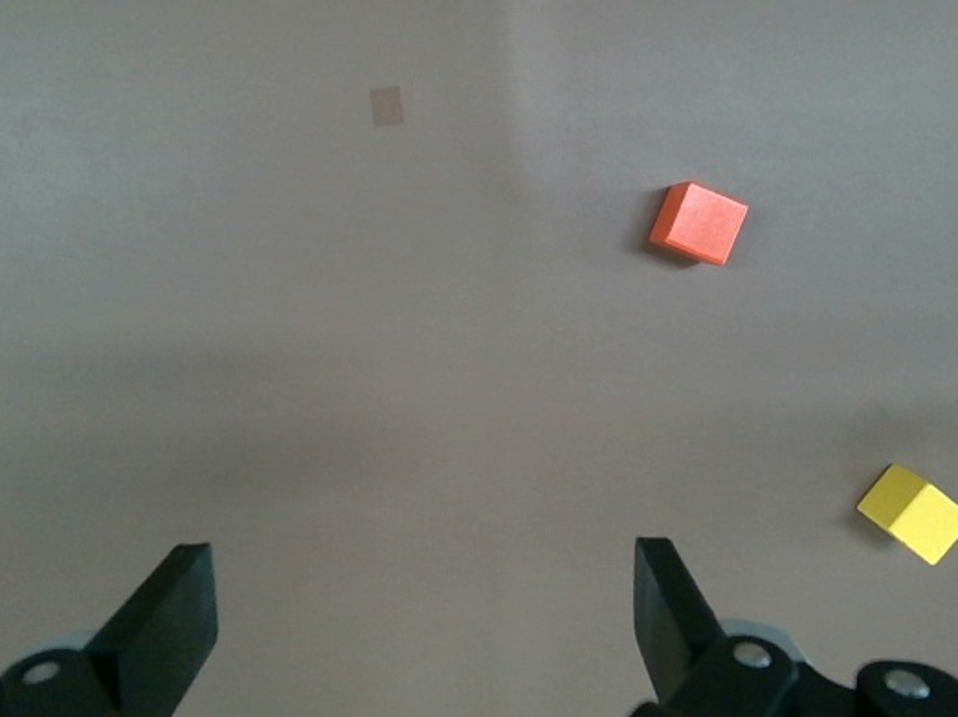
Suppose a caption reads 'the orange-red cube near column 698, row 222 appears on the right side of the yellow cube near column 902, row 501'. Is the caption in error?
Yes
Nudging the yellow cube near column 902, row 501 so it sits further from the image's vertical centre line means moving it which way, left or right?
Right
